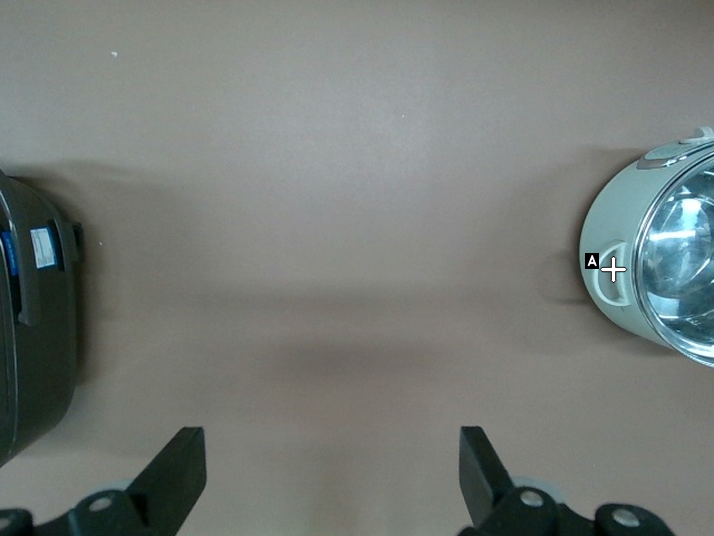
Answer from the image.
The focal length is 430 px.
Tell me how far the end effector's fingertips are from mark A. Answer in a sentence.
Measured at the fingertips, my distance to mark A is 43.3 cm.
